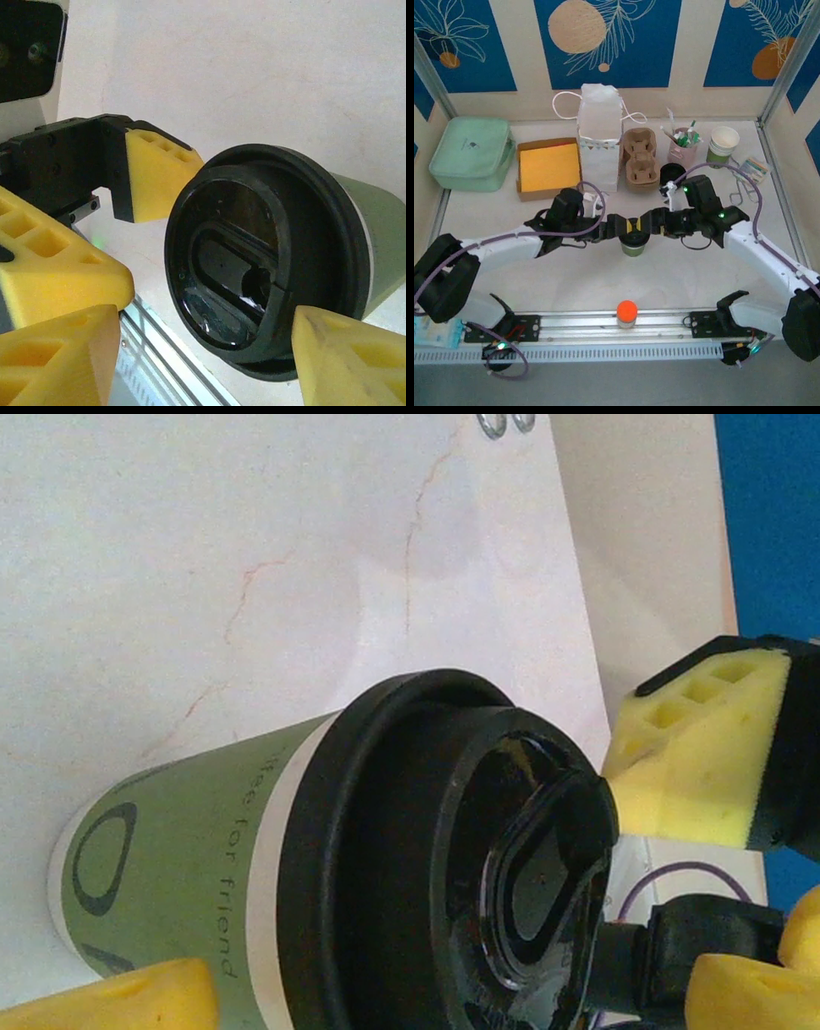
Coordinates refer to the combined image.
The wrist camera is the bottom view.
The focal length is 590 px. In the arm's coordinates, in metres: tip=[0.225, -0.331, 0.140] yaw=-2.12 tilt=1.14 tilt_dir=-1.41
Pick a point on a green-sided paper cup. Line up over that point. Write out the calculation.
Green-sided paper cup: at (188, 861)
Spot straight below the gripper: (85, 949)
Offset right in the image ≈ -0.018 m (measured in the arm's xy plane; from this camera angle, the point appears right of the landing spot)
Offset up in the image ≈ 0.021 m
Image right, in the arm's axes = (cos(yaw), sin(yaw)) = (cos(-2.12), sin(-2.12)) = (-0.522, -0.853)
Image up, in the arm's axes = (-sin(yaw), cos(yaw)) = (0.853, -0.522)
Move = offset right × image right + offset up × image up = -0.018 × (-0.522, -0.853) + 0.021 × (0.853, -0.522) = (0.027, 0.004) m
Goal = tip + move = (0.225, -0.331) + (0.027, 0.004) = (0.252, -0.327) m
Distance to move = √(0.027² + 0.004²) = 0.027 m
Lined up already (within 0.02 m)? 0.027 ≥ 0.02, so no
